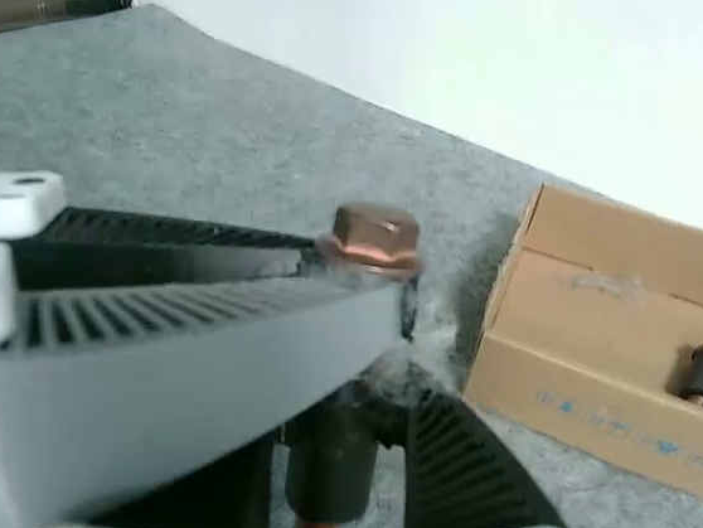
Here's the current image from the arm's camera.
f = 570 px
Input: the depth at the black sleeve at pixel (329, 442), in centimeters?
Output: 11.6 centimeters
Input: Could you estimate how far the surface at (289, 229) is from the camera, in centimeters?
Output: 39.7 centimeters
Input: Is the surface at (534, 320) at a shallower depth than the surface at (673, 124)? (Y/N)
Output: Y
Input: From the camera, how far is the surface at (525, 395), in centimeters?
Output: 26.6 centimeters
